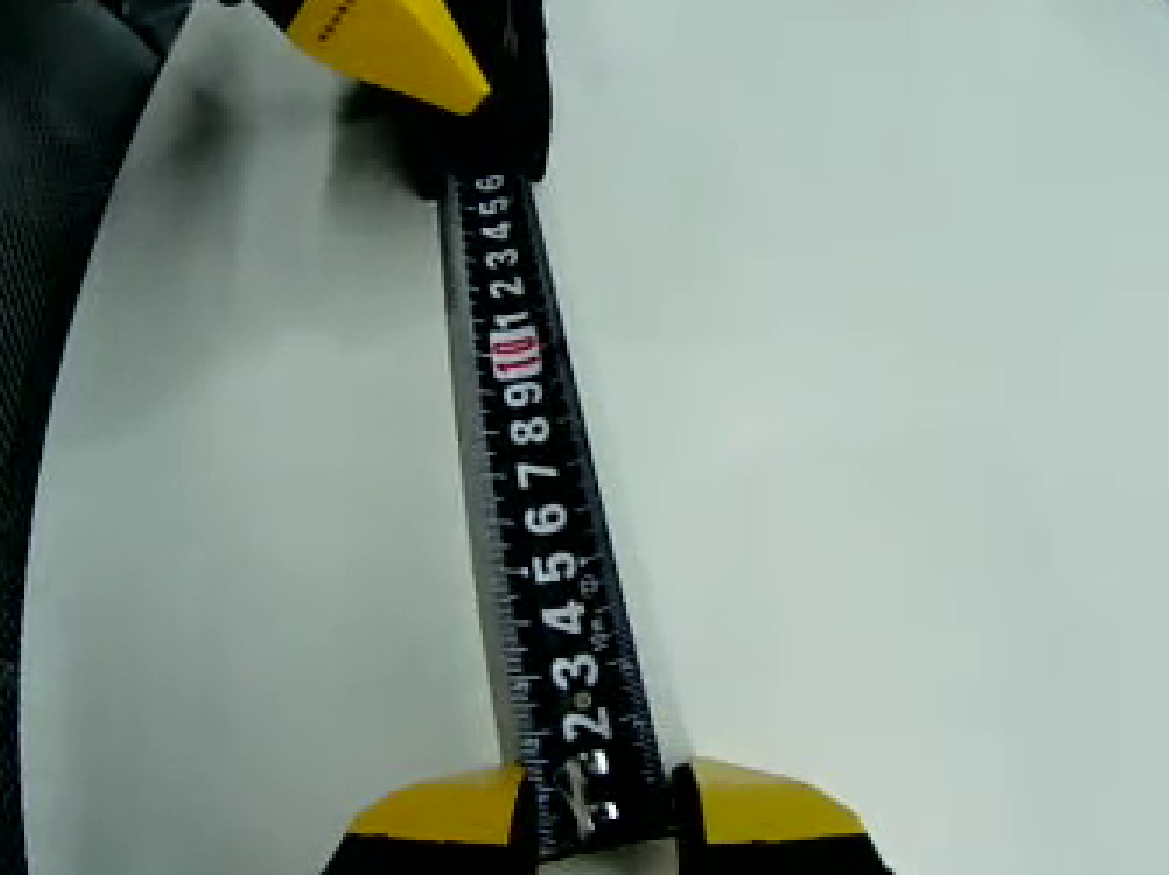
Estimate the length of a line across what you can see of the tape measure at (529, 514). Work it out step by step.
Physical span ≈ 2.5 cm
Edge pixels: (474, 527), (597, 499)
Span in pixels = √((597 − 474)² + (527 − 499)²) = 126 px
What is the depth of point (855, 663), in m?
0.133
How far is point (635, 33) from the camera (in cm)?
24.7
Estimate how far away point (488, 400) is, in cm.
15.6
